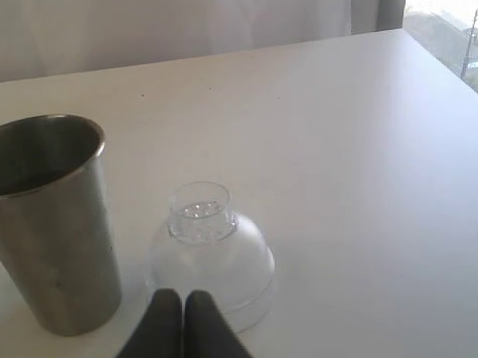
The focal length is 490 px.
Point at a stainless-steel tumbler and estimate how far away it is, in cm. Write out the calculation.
Pixel: (26, 177)
Edges: (1, 126), (120, 298)
Span in pixels = √((120 - 1)² + (298 - 126)²) = 209 px
True span ≈ 13.8 cm
Distance = focal length · true span / span in pixels = 490 · 13.8 / 209 = 32.4 cm
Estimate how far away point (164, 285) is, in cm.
34.0
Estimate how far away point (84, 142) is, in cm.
30.3
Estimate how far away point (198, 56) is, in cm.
75.6
